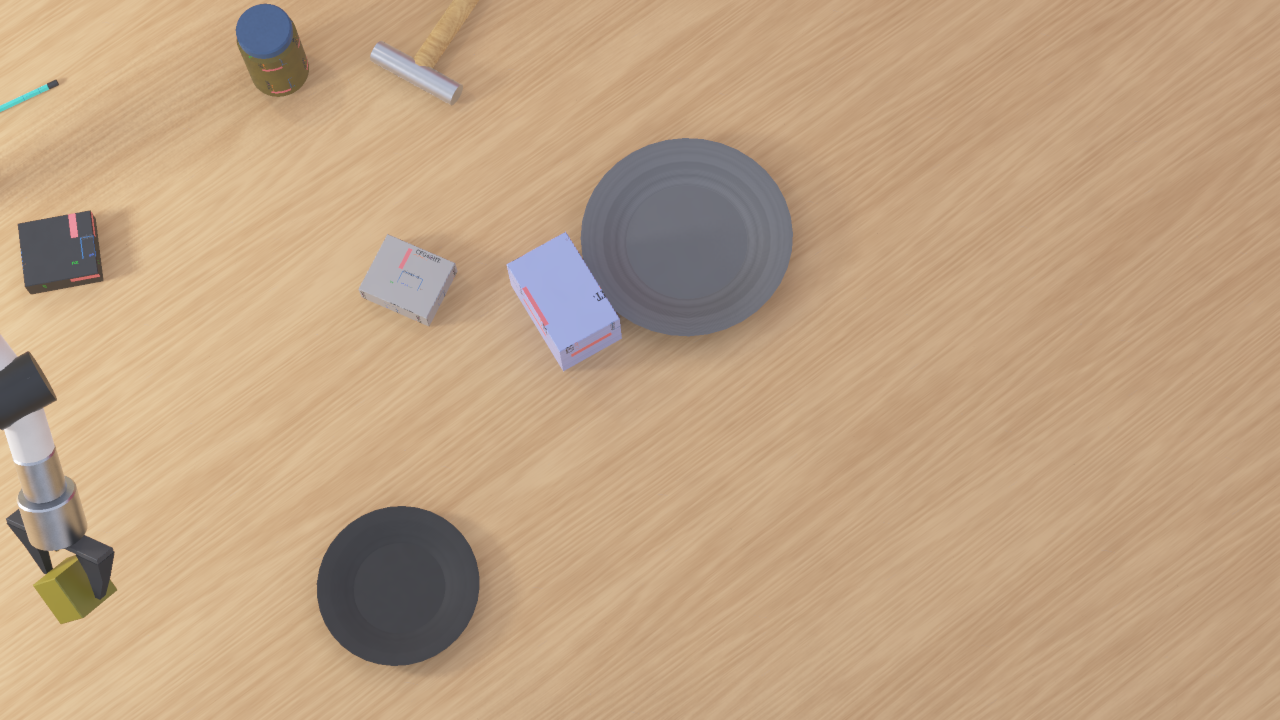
[request] Compute the depth of the hammer at (x=428, y=55) in camera coordinates.
[reply] It's roughly 9.2 ft from the lens.
[request] Camera distance of the point at (x=172, y=391)?
[reply] It's roughly 8.9 ft from the lens.
[request] Say the depth of the point at (x=534, y=5).
[reply] 9.3 ft, roughly.
[request] I want to know how far the box at (x=564, y=301) is from the camera.
[reply] Somewhere near 8.7 ft.
